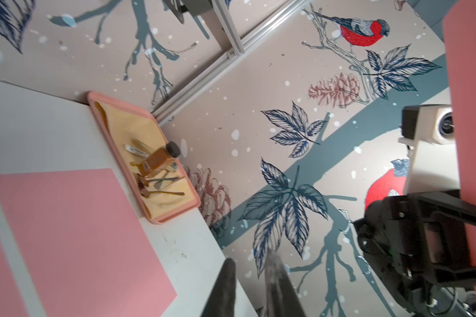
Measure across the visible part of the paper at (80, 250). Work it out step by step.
Actual span ≈ 19.3 cm
Opposite edges: (29, 272), (140, 225)
Span in pixels = √((140 - 29)² + (272 - 225)²) = 121 px
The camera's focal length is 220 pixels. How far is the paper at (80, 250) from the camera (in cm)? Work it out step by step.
Distance from the camera = focal length × actual span / span in pixels = 220 × 19.3 / 121 = 35.1 cm
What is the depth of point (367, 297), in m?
0.680
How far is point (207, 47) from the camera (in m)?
0.751
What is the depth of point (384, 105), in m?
0.707
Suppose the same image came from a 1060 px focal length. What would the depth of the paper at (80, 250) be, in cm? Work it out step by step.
Distance from the camera = focal length × actual span / span in pixels = 1060 × 19.3 / 121 = 169.1 cm
